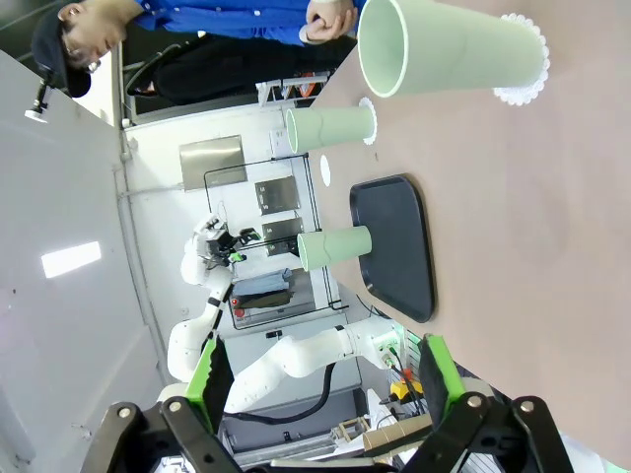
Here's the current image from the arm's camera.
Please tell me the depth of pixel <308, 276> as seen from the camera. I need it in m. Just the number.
4.567
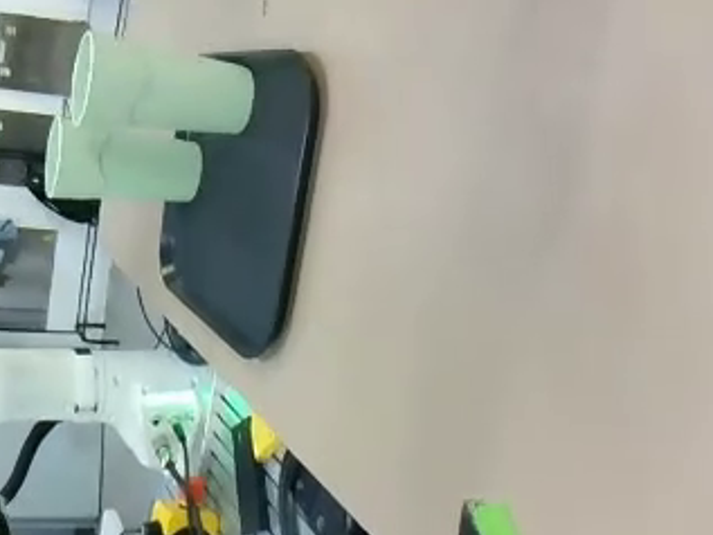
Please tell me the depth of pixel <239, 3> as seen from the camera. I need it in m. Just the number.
0.813
